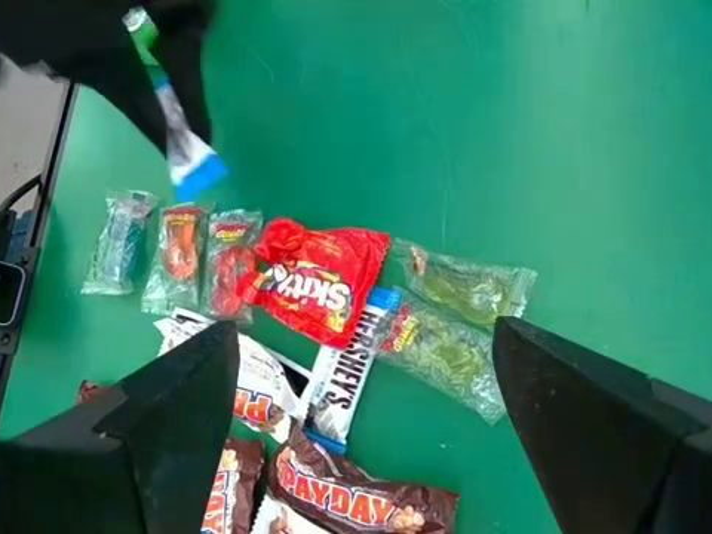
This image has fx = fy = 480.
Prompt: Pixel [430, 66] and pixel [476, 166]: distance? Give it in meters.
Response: 0.074 m

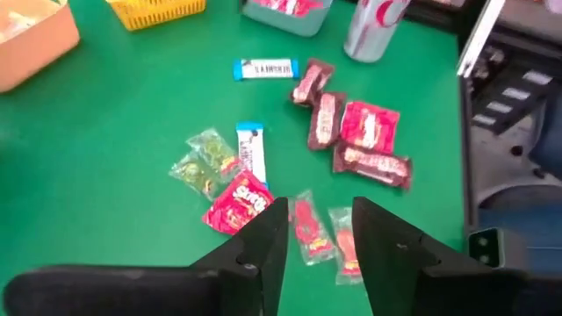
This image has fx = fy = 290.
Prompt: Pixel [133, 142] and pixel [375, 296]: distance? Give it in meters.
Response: 0.325 m

